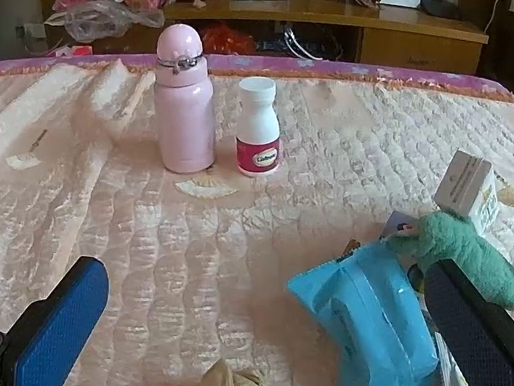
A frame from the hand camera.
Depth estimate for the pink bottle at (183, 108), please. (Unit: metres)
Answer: approx. 0.384 metres
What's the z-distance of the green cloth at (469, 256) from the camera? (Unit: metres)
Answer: approx. 0.244 metres
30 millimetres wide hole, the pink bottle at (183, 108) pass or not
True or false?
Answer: false
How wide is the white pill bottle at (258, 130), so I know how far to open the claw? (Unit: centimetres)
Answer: approx. 4.7 centimetres
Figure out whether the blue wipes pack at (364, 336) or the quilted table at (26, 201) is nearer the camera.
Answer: the blue wipes pack
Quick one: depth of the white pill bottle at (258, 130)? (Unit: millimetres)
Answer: approx. 399 millimetres
